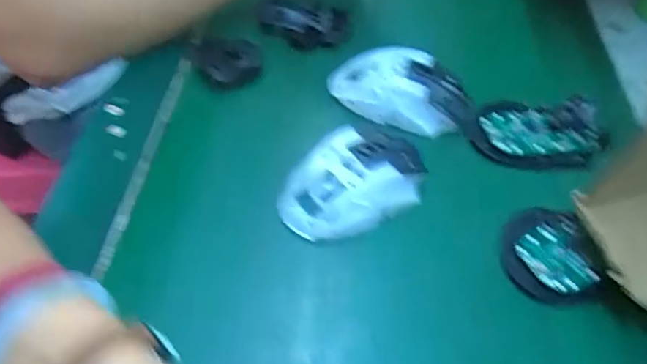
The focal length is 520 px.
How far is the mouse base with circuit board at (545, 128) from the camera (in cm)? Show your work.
Edge pixels: (470, 143), (607, 133)
True size ~ 11.2 cm
Apparent size = sqrt((607 - 470)**2 + (143 - 133)**2) = 137 px
Distance from the camera = focal length * true size / apparent size = 520 * 11.2 / 137 = 42.5 cm
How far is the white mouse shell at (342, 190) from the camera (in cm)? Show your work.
Edge pixels: (277, 196), (420, 196)
True size ~ 10.0 cm
Apparent size = 420 - 277 = 143 px
Distance from the camera = focal length * true size / apparent size = 520 * 10.0 / 143 = 36.4 cm
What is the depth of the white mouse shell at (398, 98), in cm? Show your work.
Edge pixels: (330, 74), (468, 115)
True size ~ 11.9 cm
Apparent size = sqrt((468 - 330)**2 + (115 - 74)**2) = 144 px
Distance from the camera = focal length * true size / apparent size = 520 * 11.9 / 144 = 43.0 cm
